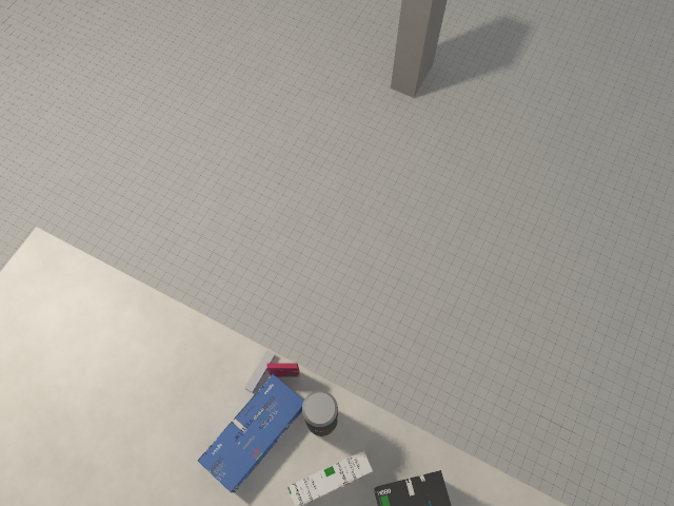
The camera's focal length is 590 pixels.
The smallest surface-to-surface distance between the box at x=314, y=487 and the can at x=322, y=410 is 4.9cm.
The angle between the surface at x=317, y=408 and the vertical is 90°.
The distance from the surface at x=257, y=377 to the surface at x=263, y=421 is 8.0cm.
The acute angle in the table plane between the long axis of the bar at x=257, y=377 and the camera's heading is 29°.
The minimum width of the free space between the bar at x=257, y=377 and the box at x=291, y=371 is 0.8cm.
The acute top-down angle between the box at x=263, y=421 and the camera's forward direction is 39°.
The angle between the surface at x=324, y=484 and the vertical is 90°.
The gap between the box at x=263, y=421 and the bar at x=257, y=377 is 1.1cm.
